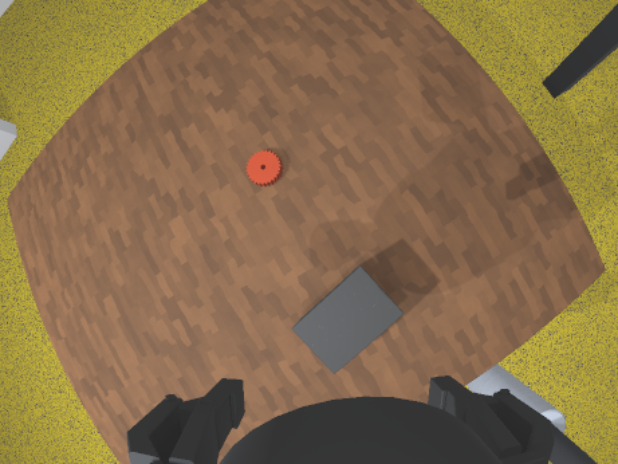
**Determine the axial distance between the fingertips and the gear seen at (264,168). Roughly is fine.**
0.31 m

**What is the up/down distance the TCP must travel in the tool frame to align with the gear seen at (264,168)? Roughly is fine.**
up 0.19 m

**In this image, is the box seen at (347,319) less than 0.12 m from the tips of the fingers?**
no

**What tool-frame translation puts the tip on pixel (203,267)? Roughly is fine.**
left 0.18 m; up 0.05 m; forward 0.32 m

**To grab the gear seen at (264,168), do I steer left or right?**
left

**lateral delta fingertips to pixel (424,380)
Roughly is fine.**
right 0.14 m

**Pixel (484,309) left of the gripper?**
no

